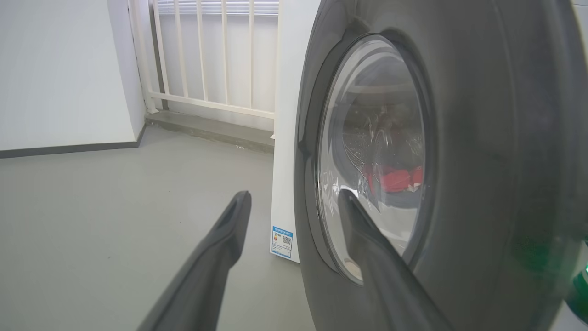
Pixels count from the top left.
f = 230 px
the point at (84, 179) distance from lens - 1064 mm
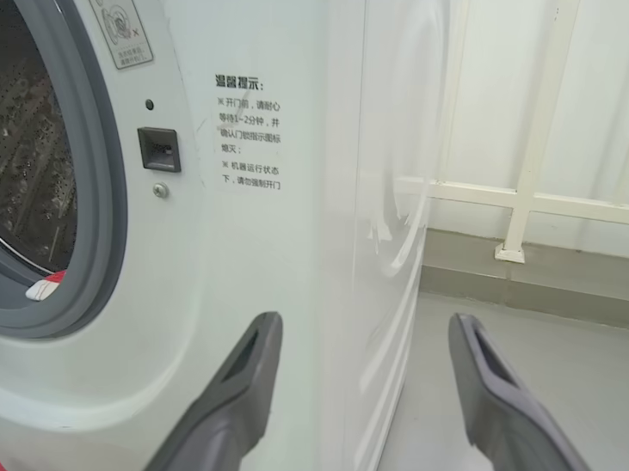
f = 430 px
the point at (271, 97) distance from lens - 176 mm
